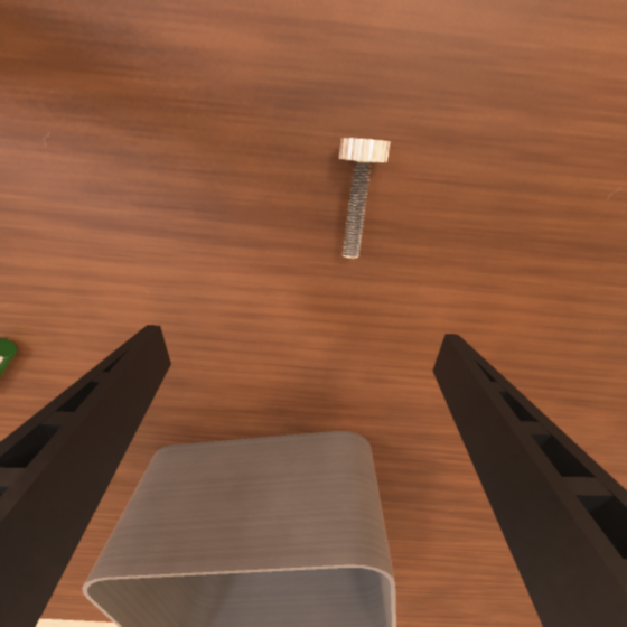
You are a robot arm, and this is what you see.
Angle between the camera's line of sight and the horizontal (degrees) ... 62 degrees
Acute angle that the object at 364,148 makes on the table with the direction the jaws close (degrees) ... 88 degrees
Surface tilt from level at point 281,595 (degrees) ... 90 degrees
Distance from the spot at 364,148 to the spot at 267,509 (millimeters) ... 184 millimetres
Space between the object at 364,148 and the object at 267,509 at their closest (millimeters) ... 126 millimetres
